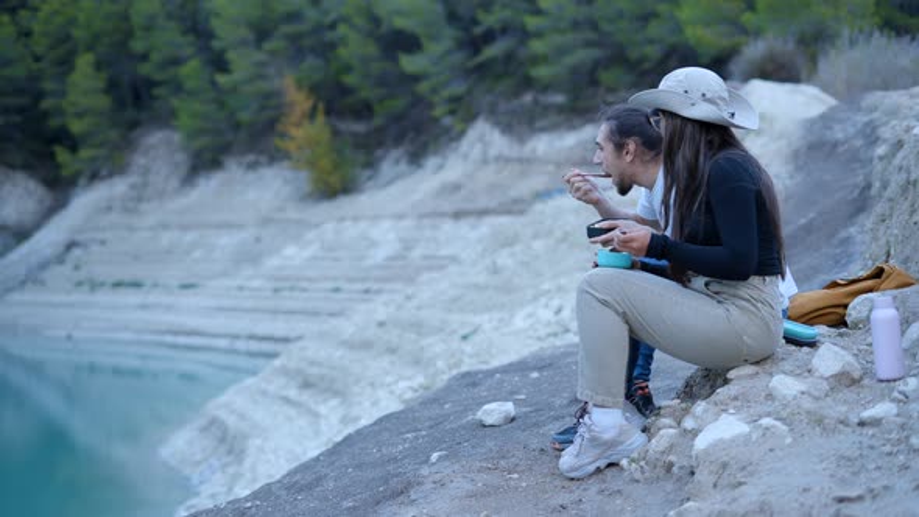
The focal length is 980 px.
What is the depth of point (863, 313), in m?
4.930
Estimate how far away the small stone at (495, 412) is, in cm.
585.2
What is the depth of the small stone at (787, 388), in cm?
393.8
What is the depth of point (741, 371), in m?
4.191
